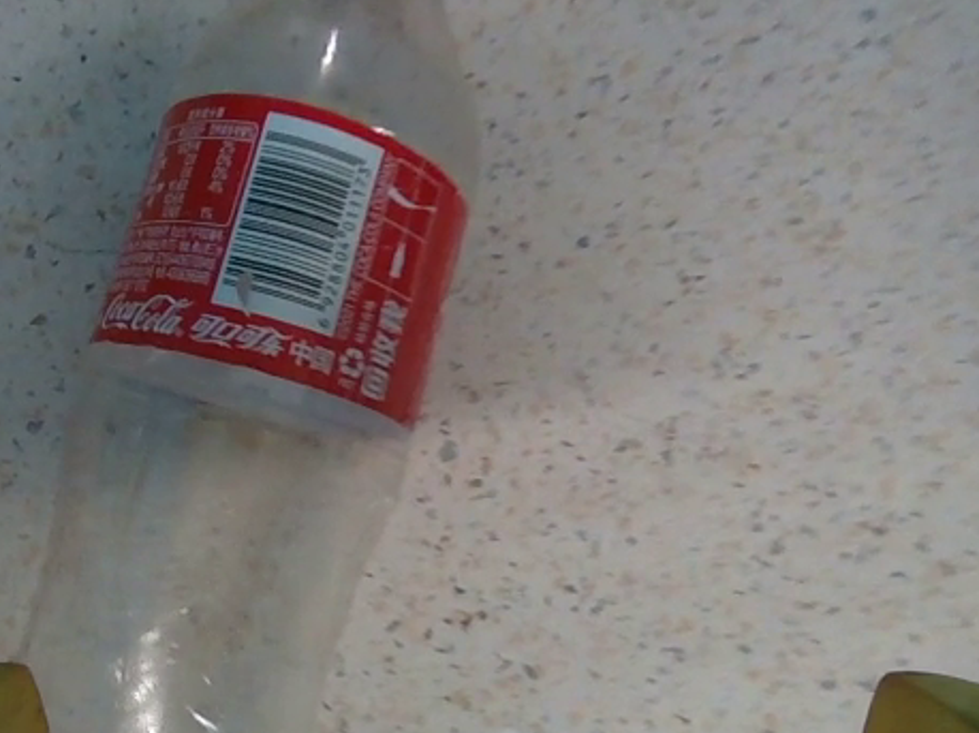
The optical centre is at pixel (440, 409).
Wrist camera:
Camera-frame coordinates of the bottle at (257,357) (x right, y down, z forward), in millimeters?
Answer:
[-29, -8, 130]
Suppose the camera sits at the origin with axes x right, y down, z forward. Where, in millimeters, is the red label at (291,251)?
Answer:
[-24, -25, 132]
